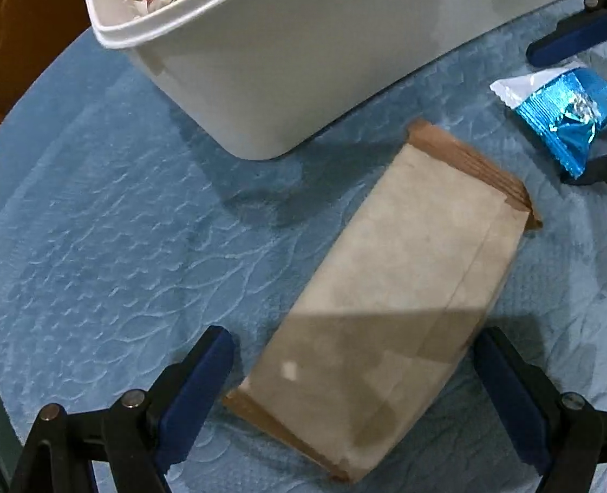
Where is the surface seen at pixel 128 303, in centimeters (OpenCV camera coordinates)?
(-8.0, 2.5, 13.4)

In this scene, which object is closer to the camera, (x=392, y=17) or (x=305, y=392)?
(x=392, y=17)

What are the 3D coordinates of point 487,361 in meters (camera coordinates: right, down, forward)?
(0.058, 0.038, 0.091)

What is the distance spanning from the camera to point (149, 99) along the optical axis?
0.518 feet

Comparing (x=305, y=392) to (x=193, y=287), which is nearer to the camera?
(x=305, y=392)

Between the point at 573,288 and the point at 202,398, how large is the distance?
0.456ft

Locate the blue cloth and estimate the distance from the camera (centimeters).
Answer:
(108, 227), 14.5 centimeters

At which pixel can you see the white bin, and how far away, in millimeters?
(330,36), 76 millimeters

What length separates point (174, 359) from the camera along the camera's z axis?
0.124m

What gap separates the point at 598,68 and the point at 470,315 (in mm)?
171

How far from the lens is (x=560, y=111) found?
0.098 metres

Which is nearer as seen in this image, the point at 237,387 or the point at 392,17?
the point at 392,17

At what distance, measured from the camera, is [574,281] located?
0.099 meters

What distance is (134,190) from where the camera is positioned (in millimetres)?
145

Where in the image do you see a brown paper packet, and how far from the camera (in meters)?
(396,301), 0.101 meters

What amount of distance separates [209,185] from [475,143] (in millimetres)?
113

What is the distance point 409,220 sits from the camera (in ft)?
0.347

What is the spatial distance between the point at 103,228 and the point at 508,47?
0.226 metres

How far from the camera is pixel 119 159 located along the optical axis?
0.152 meters

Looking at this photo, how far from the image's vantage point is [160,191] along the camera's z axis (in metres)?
0.142
